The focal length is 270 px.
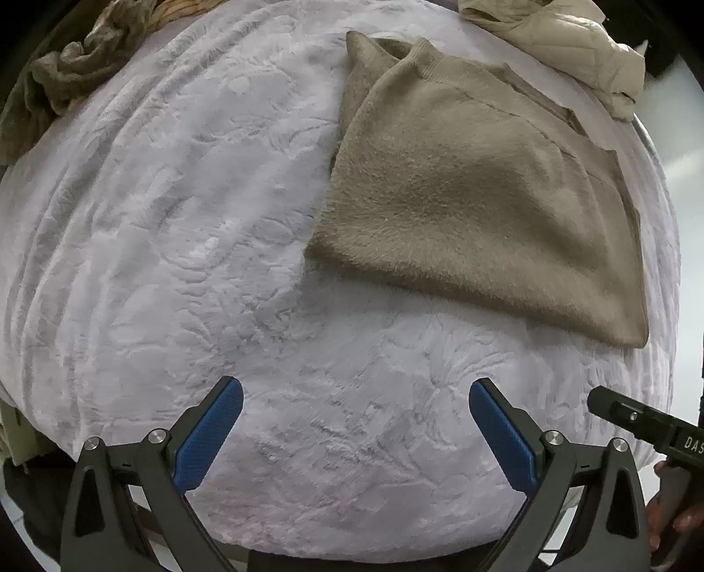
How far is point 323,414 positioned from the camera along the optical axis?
14.8 centimetres

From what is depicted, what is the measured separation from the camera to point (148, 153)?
148mm

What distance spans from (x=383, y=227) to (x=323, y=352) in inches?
3.30

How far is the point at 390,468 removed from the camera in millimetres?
146

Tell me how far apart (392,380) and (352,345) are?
3.2cm

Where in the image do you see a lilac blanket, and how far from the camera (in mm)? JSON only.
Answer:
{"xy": [176, 246], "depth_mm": 147}

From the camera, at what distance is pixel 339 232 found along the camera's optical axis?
6.26 inches

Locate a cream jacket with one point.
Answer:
(568, 44)

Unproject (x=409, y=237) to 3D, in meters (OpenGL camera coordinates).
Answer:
(0.035, 0.039, -0.166)

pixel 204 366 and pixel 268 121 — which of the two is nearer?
pixel 204 366

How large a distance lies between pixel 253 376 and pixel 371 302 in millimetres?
83

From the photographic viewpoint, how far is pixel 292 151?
6.59 inches

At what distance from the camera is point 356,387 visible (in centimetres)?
15.2

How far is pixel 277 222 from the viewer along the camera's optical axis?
16.0 centimetres

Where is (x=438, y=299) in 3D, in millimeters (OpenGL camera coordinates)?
(53, -1, -164)

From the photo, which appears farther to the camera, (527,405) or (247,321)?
(527,405)

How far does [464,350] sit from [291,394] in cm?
11.2

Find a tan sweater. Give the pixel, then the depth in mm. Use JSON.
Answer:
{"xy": [475, 194], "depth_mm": 176}

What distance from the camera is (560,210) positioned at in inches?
7.18

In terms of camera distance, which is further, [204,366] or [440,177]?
[440,177]
